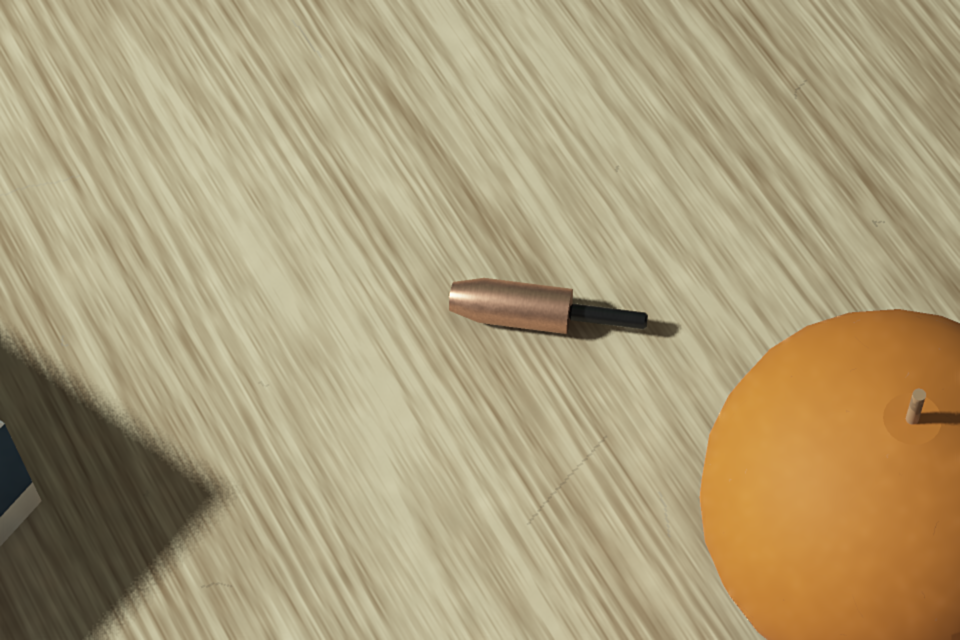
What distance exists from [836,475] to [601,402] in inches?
3.74

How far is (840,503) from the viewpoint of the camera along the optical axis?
0.439 meters

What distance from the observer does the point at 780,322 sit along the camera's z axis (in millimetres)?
535

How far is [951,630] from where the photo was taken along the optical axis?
1.454 feet

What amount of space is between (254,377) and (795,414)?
14.0 cm

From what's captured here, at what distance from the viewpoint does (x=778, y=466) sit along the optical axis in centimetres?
44.7

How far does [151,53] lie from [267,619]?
15.6cm

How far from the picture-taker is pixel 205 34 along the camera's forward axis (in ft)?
1.902

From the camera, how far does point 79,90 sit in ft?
1.879

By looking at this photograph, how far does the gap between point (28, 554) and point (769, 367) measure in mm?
171

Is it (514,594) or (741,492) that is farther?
(514,594)

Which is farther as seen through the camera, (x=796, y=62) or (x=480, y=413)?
(x=796, y=62)

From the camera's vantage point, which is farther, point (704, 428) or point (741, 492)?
point (704, 428)

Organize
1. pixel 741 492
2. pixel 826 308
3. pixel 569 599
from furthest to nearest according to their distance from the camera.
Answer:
pixel 826 308
pixel 569 599
pixel 741 492

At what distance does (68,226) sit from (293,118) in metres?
0.061

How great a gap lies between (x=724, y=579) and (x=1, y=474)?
15.6 centimetres

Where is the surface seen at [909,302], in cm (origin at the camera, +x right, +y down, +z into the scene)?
(10.0, -0.4, 53.6)

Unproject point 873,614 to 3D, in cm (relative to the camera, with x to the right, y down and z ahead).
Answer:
(7.5, 5.6, 44.2)

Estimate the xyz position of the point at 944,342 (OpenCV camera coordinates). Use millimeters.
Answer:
(92, 4, 455)

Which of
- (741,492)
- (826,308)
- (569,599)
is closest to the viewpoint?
(741,492)

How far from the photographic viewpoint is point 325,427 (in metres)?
0.525

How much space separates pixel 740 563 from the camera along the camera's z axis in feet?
1.499

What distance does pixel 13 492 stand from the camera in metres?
0.504
